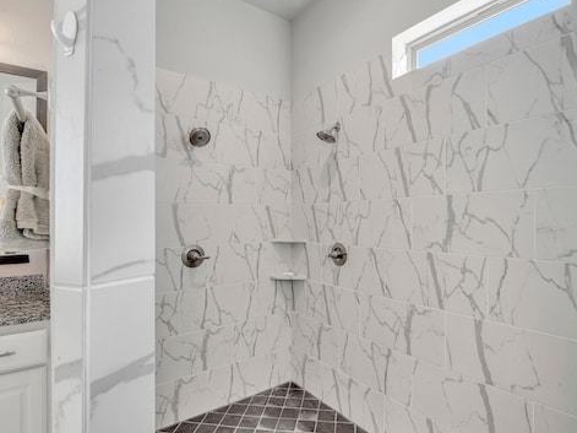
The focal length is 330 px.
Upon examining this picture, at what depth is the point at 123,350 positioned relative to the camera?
537mm

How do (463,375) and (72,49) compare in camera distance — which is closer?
(72,49)

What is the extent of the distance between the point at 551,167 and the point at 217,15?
83.1 inches

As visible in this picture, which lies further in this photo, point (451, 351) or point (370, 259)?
point (370, 259)

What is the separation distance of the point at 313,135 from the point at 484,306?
1.49 m

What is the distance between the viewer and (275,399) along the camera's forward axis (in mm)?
2249

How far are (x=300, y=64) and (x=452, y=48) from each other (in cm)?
111

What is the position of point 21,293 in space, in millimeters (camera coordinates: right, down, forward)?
(-1386, 402, 1753)

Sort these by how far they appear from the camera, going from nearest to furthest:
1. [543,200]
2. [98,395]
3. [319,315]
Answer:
[98,395] < [543,200] < [319,315]

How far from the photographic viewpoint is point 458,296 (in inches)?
57.6

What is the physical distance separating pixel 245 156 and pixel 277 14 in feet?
3.60

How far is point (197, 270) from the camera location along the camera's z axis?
6.98 feet

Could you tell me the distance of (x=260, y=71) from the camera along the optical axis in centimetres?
243

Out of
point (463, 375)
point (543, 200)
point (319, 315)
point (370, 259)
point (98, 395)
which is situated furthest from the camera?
point (319, 315)

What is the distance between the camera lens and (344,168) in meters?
2.08

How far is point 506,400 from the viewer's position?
1.29 metres

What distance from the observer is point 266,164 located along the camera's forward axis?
7.92 ft

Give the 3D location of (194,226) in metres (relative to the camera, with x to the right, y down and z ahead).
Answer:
(-0.59, 0.06, 2.12)

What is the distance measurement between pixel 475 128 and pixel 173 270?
69.4 inches

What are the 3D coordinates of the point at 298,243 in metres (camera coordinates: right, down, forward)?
(0.07, 0.20, 2.43)

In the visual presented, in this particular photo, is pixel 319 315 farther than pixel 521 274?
Yes

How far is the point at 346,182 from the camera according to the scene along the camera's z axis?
2073mm

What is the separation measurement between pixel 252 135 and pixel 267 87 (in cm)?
39
